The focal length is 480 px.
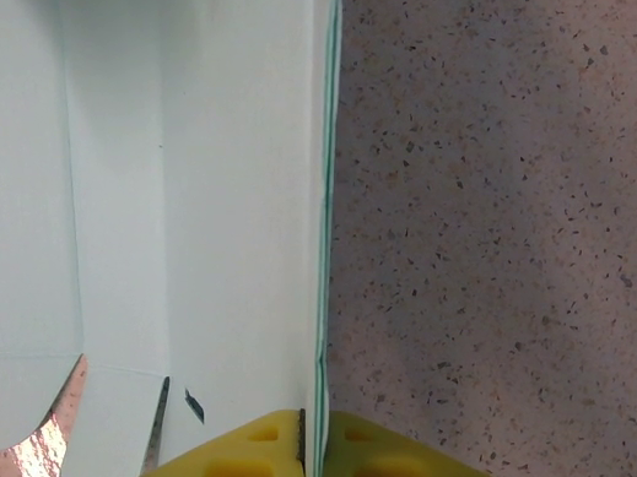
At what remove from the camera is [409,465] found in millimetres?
68

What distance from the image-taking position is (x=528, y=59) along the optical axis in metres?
0.226

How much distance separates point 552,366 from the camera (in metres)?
0.220

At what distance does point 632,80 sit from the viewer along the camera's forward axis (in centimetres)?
23.2

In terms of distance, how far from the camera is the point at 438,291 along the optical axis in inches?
8.46

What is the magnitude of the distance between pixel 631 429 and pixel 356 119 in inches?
7.59

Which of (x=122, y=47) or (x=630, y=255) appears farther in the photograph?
(x=630, y=255)

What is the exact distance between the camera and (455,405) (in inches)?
8.39

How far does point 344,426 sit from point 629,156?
218 mm

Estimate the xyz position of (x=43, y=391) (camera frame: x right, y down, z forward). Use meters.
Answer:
(-0.111, 0.062, 0.188)

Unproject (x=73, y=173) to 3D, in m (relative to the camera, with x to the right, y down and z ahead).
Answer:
(-0.097, -0.026, 0.187)

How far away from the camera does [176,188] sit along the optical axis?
0.182 m

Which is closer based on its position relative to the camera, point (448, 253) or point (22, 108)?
point (22, 108)

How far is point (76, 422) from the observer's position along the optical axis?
0.620 feet

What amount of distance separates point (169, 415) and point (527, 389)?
0.518ft

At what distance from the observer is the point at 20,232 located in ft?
0.609

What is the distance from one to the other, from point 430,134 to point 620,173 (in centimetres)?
9.4

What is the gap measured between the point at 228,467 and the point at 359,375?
14.6 centimetres

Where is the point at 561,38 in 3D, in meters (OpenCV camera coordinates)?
(0.113, -0.093, 0.229)

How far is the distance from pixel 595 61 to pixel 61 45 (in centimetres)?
23.4
